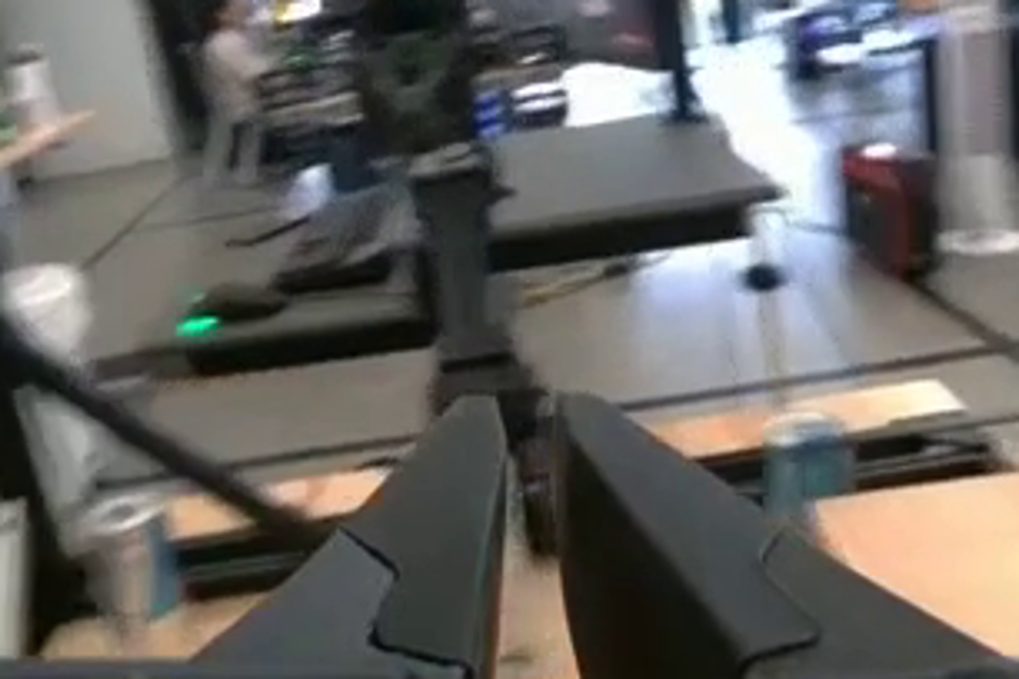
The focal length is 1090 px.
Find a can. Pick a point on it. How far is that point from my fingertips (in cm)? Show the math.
Where the fingertips would meet: at (537, 435), depth ~ 10.9 cm
Can: at (810, 460), depth ~ 64.0 cm
Forward = object depth - fingertip depth = 64.0 - 10.9 = 53.1 cm
Right of the fingertips ~ 21.3 cm
Down from the fingertips ~ 10.6 cm
Distance = sqrt(forward**2 + right**2 + down**2) = sqrt(53.1**2 + 21.3**2 + 10.6**2) = 58.2 cm
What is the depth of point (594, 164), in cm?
145.7
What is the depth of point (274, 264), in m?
1.46
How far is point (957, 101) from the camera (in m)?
3.61
